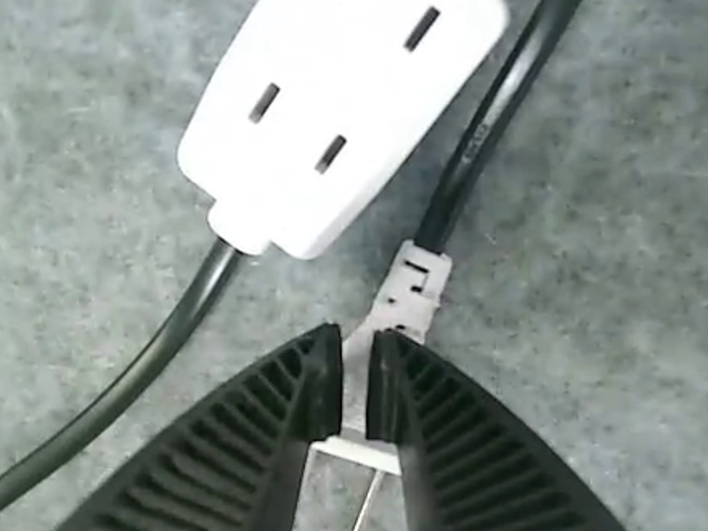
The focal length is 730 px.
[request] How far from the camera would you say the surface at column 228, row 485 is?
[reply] 9.2 centimeters.
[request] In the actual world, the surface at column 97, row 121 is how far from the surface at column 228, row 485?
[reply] 9.4 centimeters.
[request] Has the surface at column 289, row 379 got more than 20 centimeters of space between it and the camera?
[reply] Nope.
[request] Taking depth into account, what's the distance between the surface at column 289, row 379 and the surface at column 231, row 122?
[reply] 4.1 centimeters.
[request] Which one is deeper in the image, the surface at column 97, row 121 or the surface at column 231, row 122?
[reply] The surface at column 97, row 121.
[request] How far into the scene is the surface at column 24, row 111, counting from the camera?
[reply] 15.6 centimeters.
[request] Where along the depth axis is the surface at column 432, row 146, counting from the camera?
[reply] 14.2 centimeters.
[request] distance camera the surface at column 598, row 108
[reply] 13.5 centimeters.
